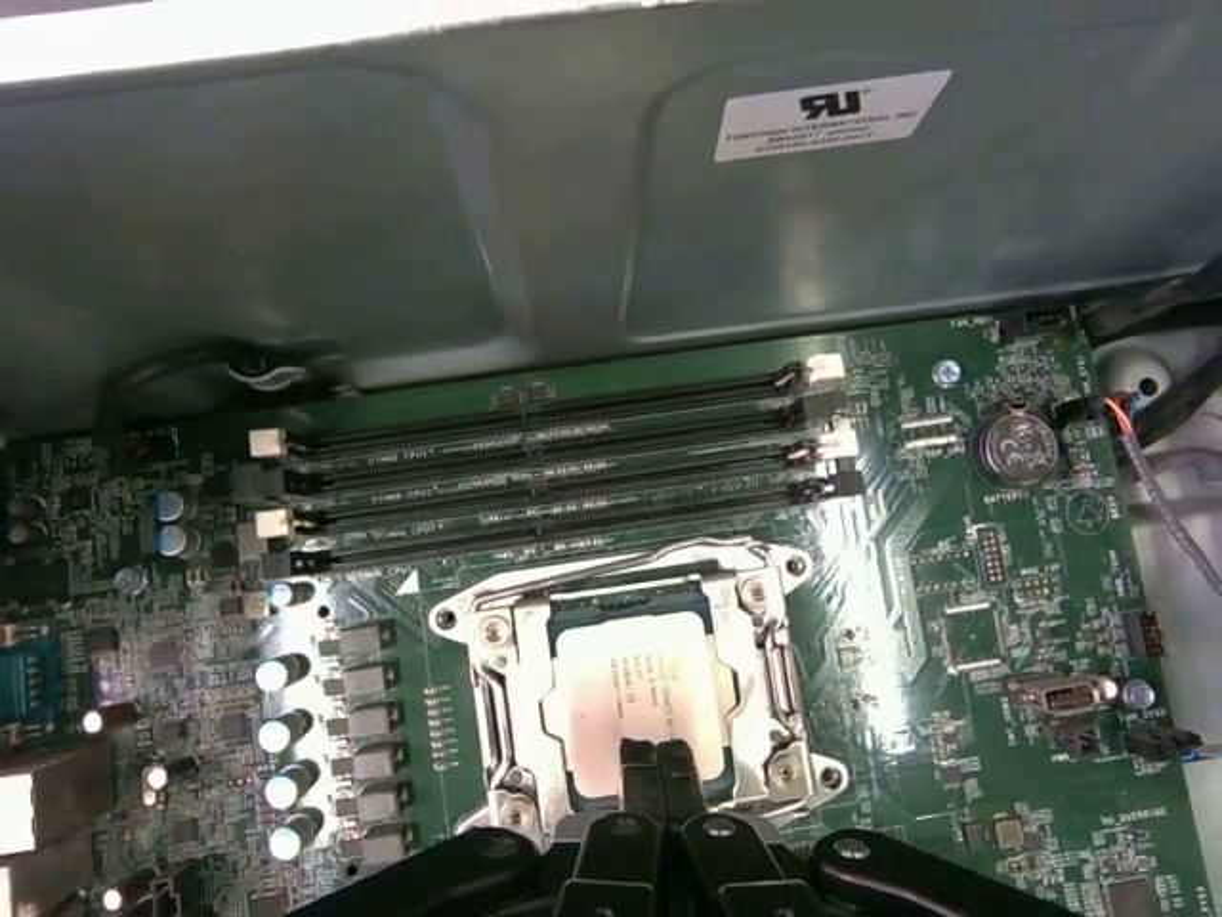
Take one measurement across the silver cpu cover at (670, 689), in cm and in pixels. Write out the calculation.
True span ≈ 8.3 cm
Endpoints: (479, 717), (795, 671)
Apparent span = sqrt((795 - 479)^2 + (717 - 671)^2) = 319 px
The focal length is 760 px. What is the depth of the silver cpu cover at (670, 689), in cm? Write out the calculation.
Distance = focal length * true span / apparent span = 760 * 8.3 / 319 = 19.8 cm
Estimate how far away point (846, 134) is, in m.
0.11
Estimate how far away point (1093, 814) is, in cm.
19.9
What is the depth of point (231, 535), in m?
0.20
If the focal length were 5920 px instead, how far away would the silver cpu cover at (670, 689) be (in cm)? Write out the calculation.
Distance = focal length * true span / apparent span = 5920 * 8.3 / 319 = 154.0 cm
